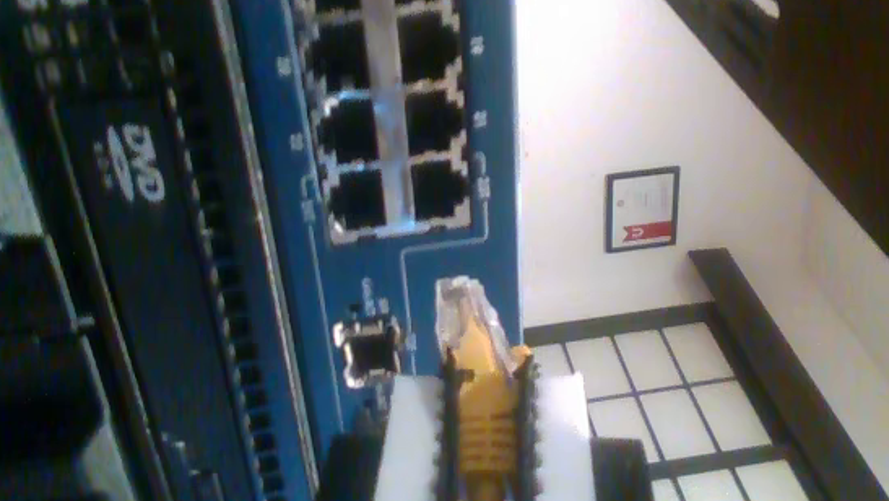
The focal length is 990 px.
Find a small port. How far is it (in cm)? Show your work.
Location: (433, 117)
Endpoints: (406, 125), (464, 119)
Span in pixels = √((464 - 406)² + (125 - 119)²) = 58 px
Physical span ≈ 1.0 cm
Distance from the camera = focal length × physical span / span in pixels = 990 × 1.0 / 58 = 17.1 cm
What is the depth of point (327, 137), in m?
0.171
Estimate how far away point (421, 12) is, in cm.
16.2
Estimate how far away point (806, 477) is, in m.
2.696
